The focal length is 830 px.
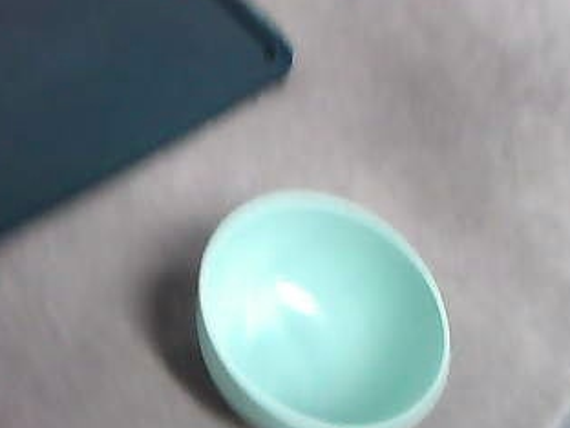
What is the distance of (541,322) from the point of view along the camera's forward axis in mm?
490

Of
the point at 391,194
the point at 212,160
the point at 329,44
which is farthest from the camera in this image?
the point at 329,44

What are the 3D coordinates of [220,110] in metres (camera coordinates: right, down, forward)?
(-0.038, -0.060, 0.490)

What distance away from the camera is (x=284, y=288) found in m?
0.427

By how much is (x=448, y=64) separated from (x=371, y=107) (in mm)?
93

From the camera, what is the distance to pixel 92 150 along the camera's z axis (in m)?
0.440

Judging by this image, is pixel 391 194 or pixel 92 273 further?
pixel 391 194

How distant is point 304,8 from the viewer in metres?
0.582

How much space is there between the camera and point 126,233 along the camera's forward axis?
1.387 ft

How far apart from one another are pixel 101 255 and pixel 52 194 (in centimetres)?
3.9

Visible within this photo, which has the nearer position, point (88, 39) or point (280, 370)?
point (280, 370)

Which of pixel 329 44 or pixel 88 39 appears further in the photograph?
pixel 329 44

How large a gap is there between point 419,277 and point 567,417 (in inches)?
5.35

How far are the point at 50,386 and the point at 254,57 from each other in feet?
0.834

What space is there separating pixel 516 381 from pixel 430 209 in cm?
11.9

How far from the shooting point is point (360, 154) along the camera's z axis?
0.519m

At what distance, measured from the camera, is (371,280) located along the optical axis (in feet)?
1.378

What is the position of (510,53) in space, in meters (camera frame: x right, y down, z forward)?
(0.175, -0.124, 0.644)

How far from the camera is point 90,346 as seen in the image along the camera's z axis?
14.93 inches

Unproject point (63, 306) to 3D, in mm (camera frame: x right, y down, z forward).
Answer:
(-102, 43, 386)

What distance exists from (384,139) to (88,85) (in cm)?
18.6

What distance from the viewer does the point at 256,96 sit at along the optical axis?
51.4cm

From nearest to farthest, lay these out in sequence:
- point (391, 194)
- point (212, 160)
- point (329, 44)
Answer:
point (212, 160)
point (391, 194)
point (329, 44)
